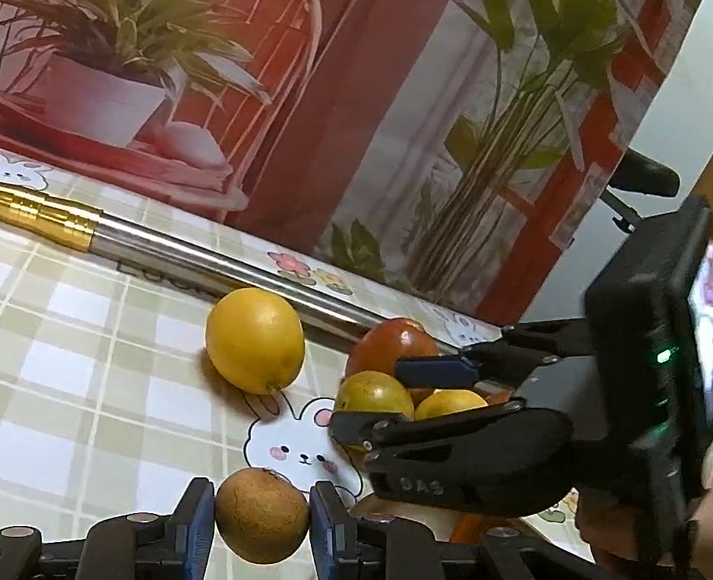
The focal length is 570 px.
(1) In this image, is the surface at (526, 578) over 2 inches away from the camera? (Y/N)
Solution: Y
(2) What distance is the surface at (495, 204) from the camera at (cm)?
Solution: 78.9
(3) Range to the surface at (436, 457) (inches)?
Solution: 7.4
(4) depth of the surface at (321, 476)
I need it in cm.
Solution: 28.1
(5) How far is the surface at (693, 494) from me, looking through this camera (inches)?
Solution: 6.8
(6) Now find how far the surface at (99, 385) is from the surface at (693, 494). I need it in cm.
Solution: 26.4
